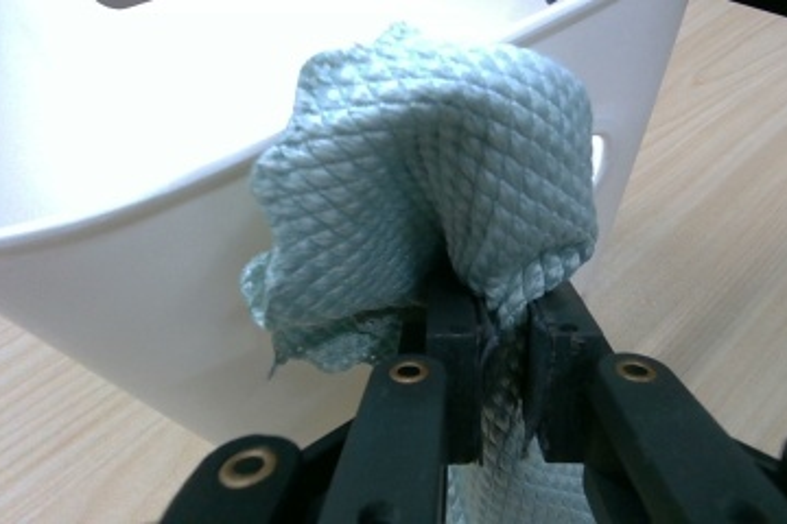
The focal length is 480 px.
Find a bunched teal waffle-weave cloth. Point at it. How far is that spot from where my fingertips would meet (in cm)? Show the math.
Where the fingertips would meet: pixel (495, 293), depth ≈ 11.4 cm
Bunched teal waffle-weave cloth: pixel (462, 184), depth ≈ 8.0 cm
Ahead = object depth - fingertip depth = 8.0 - 11.4 = -3.4 cm
Right of the fingertips ≈ -0.8 cm
Down from the fingertips ≈ -2.1 cm
Distance = sqrt(ahead^2 + right^2 + down^2) = sqrt((-3.4)^2 + (-0.8)^2 + (-2.1)^2) = 4.1 cm
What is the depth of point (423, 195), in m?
0.085
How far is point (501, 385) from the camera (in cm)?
9.0
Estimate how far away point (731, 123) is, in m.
0.297
